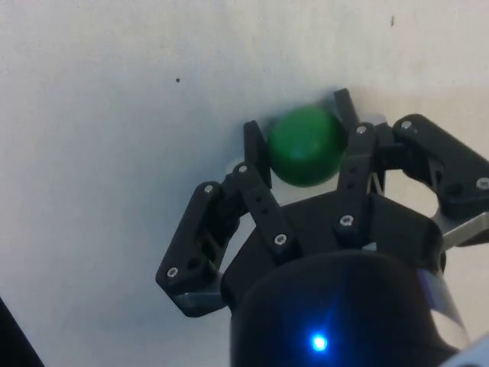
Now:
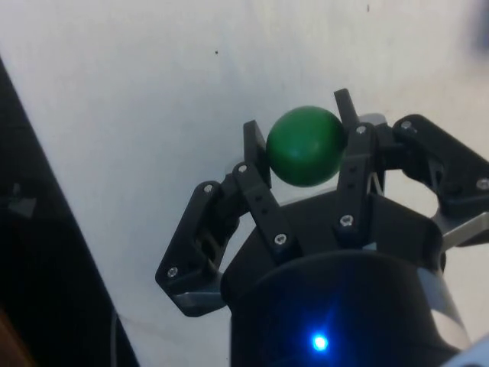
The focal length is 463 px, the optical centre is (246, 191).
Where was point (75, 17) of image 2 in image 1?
out of view
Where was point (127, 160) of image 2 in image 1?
[59, 217]
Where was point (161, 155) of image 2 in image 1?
[106, 211]
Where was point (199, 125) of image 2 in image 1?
[156, 173]
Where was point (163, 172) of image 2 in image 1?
[110, 231]
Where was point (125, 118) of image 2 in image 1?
[53, 166]
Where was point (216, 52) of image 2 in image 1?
[178, 80]
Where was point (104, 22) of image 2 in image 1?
[12, 39]
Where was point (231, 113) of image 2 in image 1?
[201, 159]
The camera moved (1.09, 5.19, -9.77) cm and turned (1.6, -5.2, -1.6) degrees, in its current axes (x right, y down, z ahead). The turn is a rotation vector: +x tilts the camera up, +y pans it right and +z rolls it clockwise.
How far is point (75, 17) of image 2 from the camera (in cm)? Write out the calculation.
Same point in image 1: out of view, so can't triangulate
Depth by eye: about 35.1 cm
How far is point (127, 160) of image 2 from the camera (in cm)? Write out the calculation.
Same point in image 1: (59, 217)
Lens distortion: small
Corrected for the turn = (59, 217) rotated by (-1.6, 5.2, 1.6) degrees = (105, 224)
Disparity in y = 224 - 160 = 64 px
Pixels from centre = 224 - 191 = 33 px
Depth = (focal length * move down - pixels from centre * move ahead) / disparity = (463 * 5.19 - 33 * (-9.77)) / 64 = (2402.97 - (-322.41)) / 64 = 2725.38 / 64 = 42.6 cm
